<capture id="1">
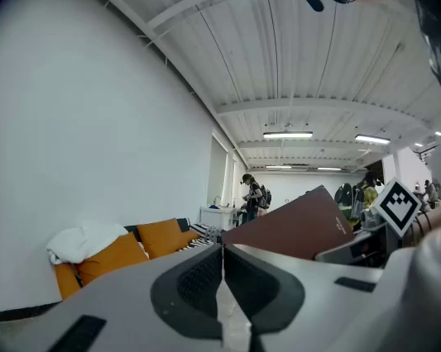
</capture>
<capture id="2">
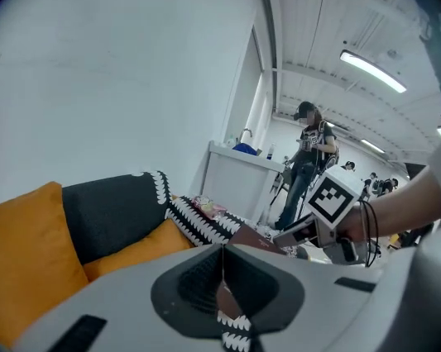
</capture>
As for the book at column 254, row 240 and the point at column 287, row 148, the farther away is the point at column 287, row 148.
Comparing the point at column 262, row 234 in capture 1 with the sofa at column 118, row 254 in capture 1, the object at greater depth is the sofa at column 118, row 254 in capture 1.
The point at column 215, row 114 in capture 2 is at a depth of 0.80 m.
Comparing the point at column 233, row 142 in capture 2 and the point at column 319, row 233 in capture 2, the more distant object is the point at column 233, row 142 in capture 2.
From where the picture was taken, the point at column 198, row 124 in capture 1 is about 2.20 m away.
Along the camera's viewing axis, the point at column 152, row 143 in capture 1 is 1.27 m out.
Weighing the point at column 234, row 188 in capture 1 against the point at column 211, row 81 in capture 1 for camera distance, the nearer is the point at column 211, row 81 in capture 1.
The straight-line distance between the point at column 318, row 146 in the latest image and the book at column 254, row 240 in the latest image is 1.23 m.
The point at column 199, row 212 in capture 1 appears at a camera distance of 2.17 m.
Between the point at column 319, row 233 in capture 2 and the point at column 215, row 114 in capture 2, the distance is 0.84 m.
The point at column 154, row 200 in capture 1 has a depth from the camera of 1.29 m.
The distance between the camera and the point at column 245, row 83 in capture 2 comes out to 1.52 m.
